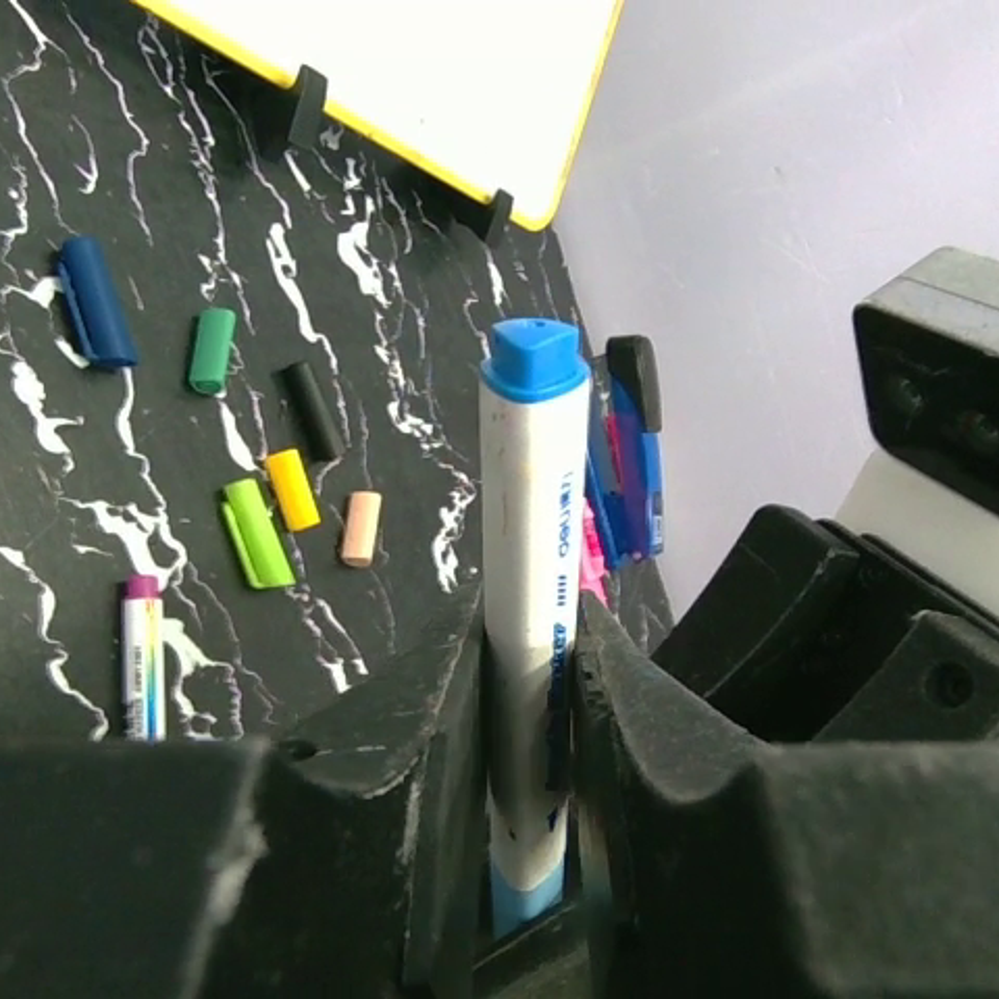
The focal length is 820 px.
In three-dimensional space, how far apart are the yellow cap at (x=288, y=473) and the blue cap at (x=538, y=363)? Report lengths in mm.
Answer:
244 millimetres
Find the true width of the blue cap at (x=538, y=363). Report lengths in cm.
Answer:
1.1 centimetres
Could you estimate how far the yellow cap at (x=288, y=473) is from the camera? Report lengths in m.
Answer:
0.311 metres
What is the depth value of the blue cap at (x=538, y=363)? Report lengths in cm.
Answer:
8.6 centimetres
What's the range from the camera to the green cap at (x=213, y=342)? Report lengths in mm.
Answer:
293 millimetres
